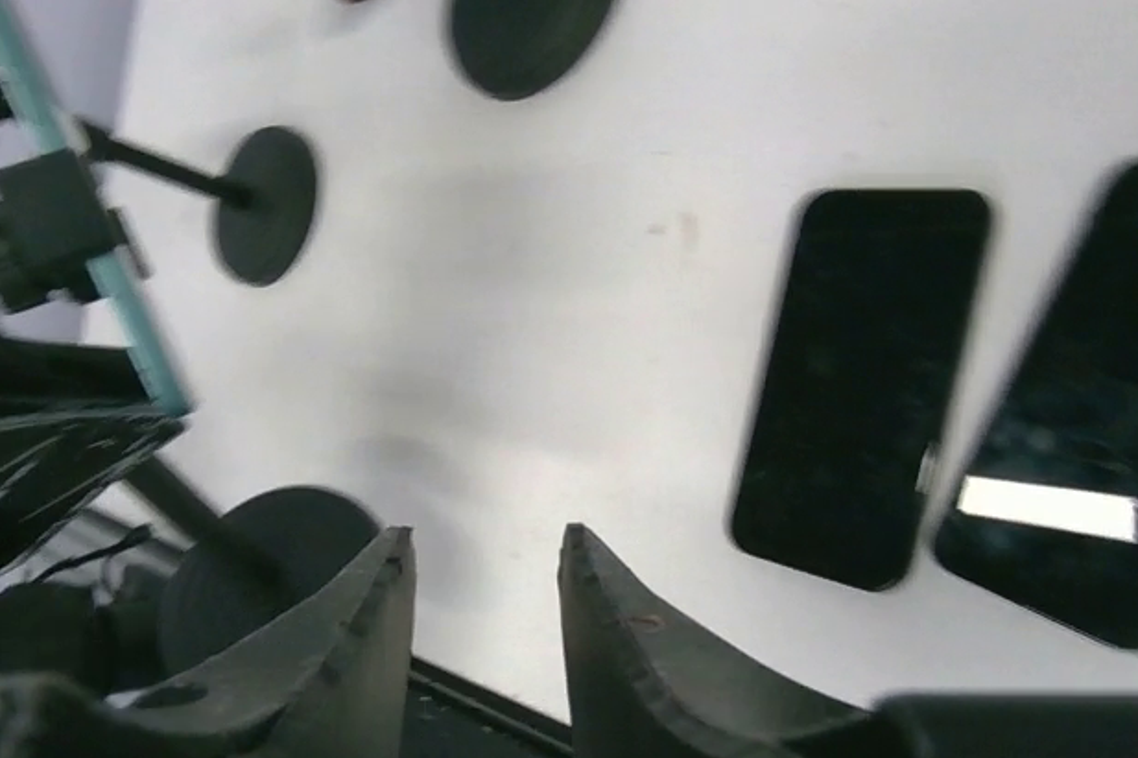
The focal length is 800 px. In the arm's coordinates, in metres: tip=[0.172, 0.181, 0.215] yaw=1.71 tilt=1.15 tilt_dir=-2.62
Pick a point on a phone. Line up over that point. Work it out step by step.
Phone: at (891, 242)
Going straight down, the gripper lands at: (833, 540)
Gap right in the picture ≈ 0.027 m
Gap up in the picture ≈ 0.109 m
Picture right, in the arm's axes = (cos(yaw), sin(yaw)) = (cos(1.71), sin(1.71)) = (-0.139, 0.990)
Picture up, in the arm's axes = (-sin(yaw), cos(yaw)) = (-0.990, -0.139)
Move = gap right × picture right + gap up × picture up = 0.027 × (-0.139, 0.990) + 0.109 × (-0.990, -0.139) = (-0.112, 0.012) m
New position = tip + move = (0.172, 0.181) + (-0.112, 0.012) = (0.060, 0.193) m
Length of the move = √((-0.112)² + 0.012²) = 0.113 m
Lined up to begin with (within 0.02 m)? 0.113 ≥ 0.02, so no
